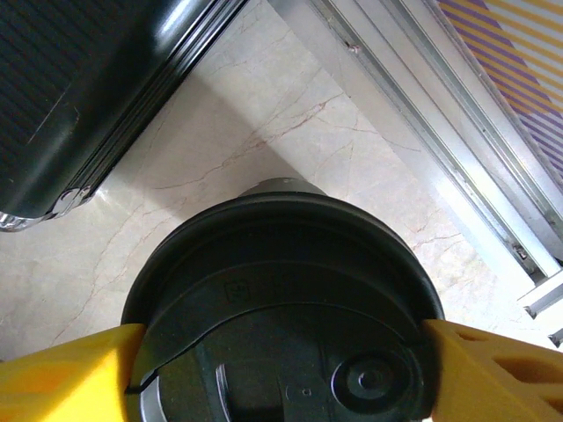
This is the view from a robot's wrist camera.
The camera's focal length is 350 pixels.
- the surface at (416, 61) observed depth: 195 millimetres
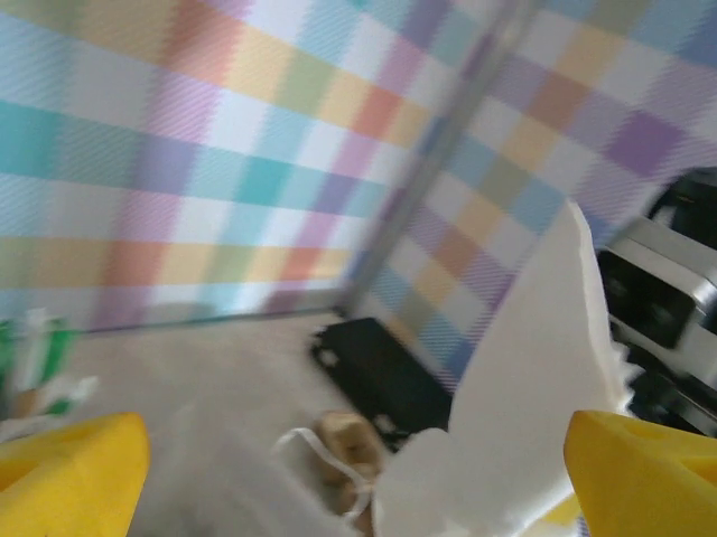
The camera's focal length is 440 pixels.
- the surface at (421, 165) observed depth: 990 millimetres
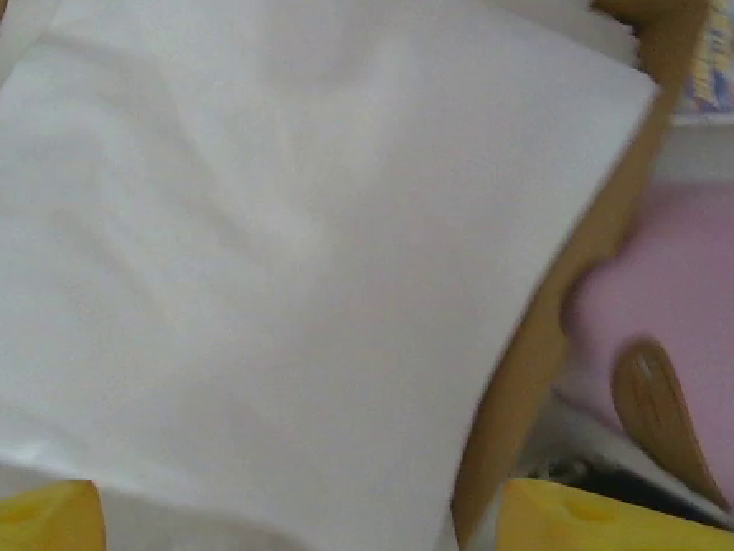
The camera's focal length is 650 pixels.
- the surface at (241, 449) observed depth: 210 millimetres
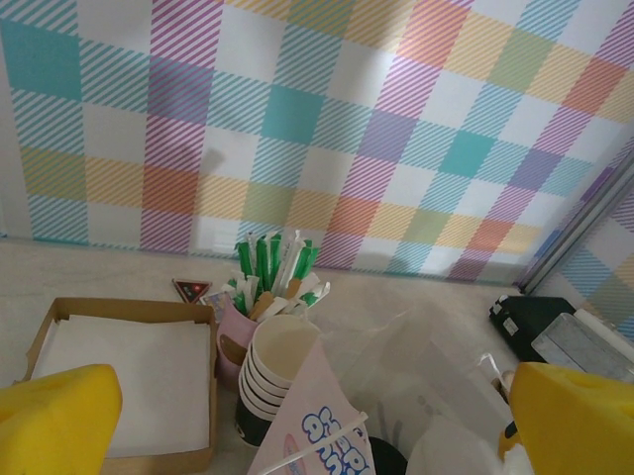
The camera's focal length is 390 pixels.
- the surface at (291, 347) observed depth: 436 millimetres
